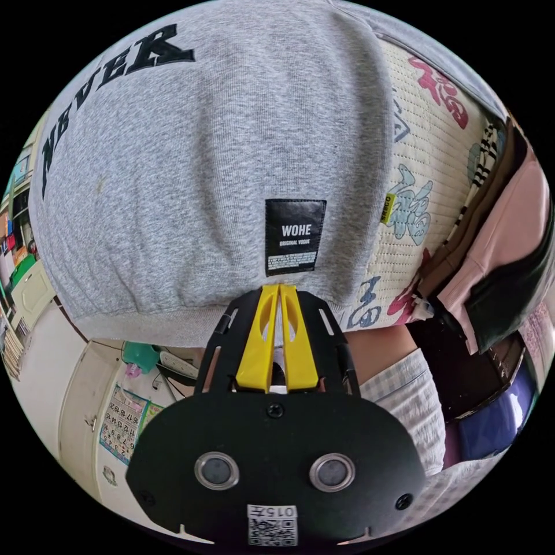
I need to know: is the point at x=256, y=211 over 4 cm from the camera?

Yes.

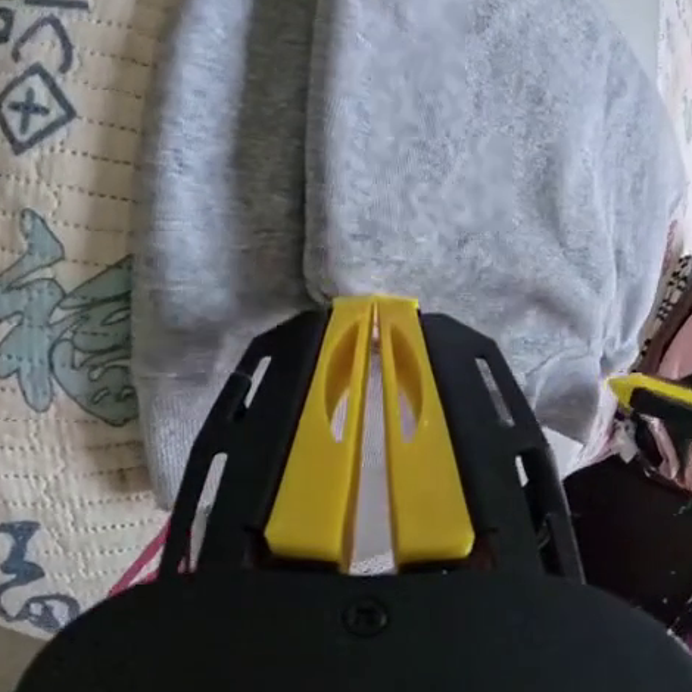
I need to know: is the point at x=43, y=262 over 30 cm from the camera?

No.

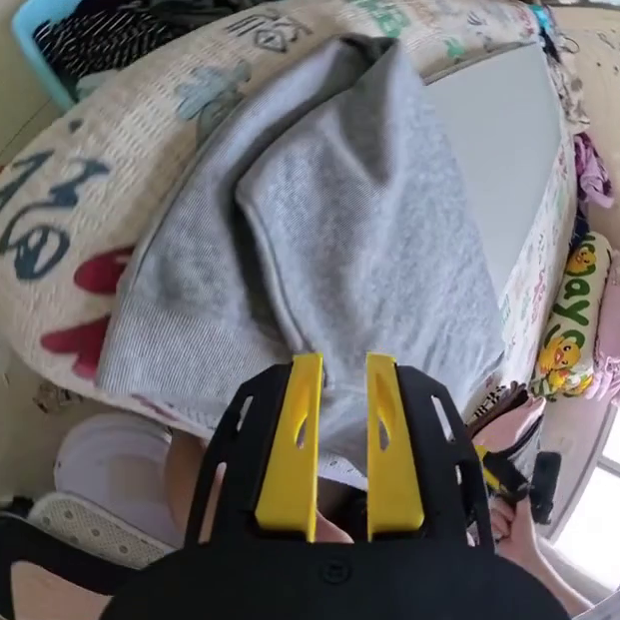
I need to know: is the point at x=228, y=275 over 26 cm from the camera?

No.

